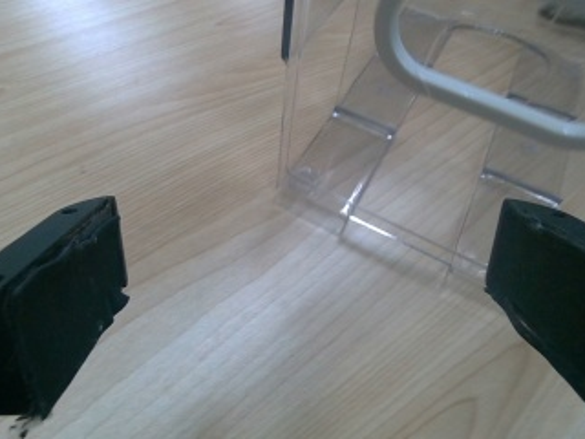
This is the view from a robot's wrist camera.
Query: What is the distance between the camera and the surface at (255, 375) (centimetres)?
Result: 16.4 centimetres.
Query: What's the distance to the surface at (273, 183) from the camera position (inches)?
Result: 8.7 inches.
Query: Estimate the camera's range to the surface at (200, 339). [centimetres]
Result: 17.0 centimetres.
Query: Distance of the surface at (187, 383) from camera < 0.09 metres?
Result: No.
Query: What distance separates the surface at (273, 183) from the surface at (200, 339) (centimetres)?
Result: 9.3 centimetres.
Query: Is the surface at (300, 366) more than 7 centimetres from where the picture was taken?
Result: Yes.
